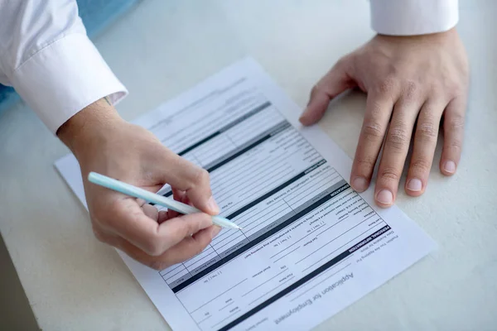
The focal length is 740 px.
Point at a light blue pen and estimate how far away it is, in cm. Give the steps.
Position in the image: (154, 199)
Opposite edges: (88, 175), (240, 228)
Size in the image = sqrt((240 - 88)**2 + (228 - 175)**2) = 161 px
Physical size ~ 13.2 cm
Distance from the camera = focal length * physical size / size in the image = 740 * 13.2 / 161 = 60.7 cm
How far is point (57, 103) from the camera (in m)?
0.68
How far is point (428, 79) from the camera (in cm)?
70.5
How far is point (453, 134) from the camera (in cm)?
68.6
